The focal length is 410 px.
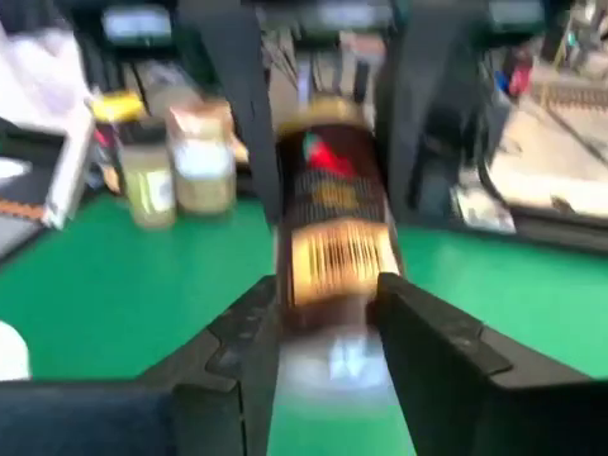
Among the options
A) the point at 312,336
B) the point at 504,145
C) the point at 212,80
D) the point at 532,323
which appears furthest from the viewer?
the point at 504,145

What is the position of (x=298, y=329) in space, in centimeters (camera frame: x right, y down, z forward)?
(-0.2, 2.6, 10.7)

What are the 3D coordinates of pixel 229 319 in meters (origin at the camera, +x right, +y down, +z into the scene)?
(-0.014, 0.017, 0.077)

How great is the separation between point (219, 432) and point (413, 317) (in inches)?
1.80

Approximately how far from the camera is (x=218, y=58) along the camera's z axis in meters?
0.137

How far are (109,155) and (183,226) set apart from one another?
108mm

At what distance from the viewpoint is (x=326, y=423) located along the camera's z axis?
0.819 ft

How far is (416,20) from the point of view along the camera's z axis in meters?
0.139

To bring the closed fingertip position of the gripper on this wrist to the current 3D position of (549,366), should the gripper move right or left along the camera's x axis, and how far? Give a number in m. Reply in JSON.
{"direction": "right", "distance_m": 0.031}

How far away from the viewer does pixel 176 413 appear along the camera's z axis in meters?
0.036

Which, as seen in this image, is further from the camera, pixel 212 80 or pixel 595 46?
pixel 595 46

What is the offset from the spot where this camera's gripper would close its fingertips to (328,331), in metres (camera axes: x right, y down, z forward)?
(0.001, 0.008, -0.006)

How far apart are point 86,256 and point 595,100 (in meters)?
4.865

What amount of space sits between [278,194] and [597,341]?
0.311 metres

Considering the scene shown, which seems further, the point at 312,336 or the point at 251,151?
the point at 251,151

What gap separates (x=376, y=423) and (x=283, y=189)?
177 mm

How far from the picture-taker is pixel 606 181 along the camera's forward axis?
2586 mm

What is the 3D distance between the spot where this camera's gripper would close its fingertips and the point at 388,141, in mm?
65

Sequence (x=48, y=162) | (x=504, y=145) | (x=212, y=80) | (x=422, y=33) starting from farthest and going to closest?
(x=504, y=145) → (x=48, y=162) → (x=212, y=80) → (x=422, y=33)

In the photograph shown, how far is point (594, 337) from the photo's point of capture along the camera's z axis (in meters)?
0.329

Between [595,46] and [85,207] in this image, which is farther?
[595,46]

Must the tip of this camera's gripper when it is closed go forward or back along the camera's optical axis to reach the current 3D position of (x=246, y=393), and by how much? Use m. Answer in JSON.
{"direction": "back", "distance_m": 0.046}

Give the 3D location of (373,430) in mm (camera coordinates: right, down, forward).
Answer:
(41, 121, 248)

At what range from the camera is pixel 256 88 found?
0.462ft

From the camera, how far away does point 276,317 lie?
91 millimetres

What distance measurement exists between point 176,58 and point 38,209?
34.5 cm

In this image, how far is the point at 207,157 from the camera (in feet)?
1.247
